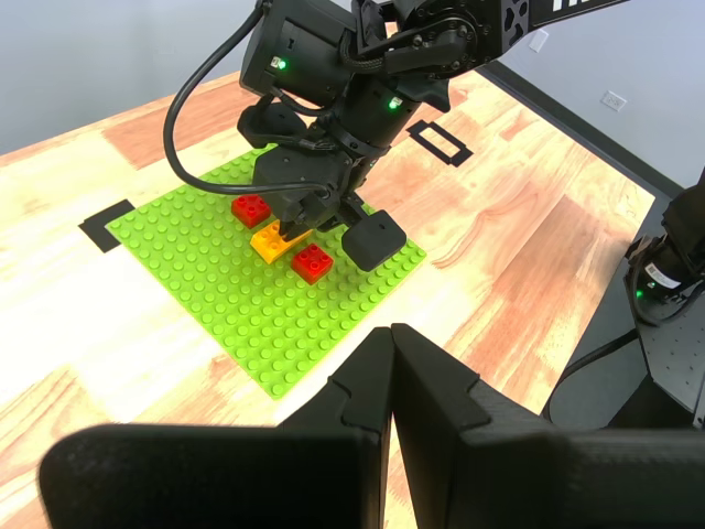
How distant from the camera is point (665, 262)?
53.6 centimetres

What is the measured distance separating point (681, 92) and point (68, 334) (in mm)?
2778

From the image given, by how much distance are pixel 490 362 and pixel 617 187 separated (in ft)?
1.492

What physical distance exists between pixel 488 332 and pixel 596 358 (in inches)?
8.16

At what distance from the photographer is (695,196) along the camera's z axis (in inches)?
19.57

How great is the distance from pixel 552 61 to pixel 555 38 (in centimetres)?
12.2

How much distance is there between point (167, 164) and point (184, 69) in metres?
0.864

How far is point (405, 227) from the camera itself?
0.545 meters

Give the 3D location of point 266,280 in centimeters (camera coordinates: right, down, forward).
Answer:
(-8.6, 1.8, 45.1)

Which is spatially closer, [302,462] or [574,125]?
[302,462]

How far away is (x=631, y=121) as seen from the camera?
2.380 metres

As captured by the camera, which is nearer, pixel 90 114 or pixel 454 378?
pixel 454 378

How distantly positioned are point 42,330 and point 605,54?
281.3 centimetres

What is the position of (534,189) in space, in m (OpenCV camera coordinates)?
(0.283, -0.114, 0.659)

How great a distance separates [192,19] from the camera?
44.35 inches

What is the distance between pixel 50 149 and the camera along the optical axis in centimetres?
48.0

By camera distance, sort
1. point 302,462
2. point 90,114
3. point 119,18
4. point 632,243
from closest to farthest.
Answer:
point 302,462, point 632,243, point 119,18, point 90,114

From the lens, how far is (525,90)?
271.0cm

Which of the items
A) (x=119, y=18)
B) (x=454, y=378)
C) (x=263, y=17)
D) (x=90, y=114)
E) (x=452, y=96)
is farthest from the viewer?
(x=90, y=114)

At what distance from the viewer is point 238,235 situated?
47.7 centimetres

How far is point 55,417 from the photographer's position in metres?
0.336

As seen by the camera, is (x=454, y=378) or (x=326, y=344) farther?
(x=326, y=344)

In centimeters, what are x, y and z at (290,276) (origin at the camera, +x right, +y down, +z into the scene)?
(-6.2, 1.3, 45.9)
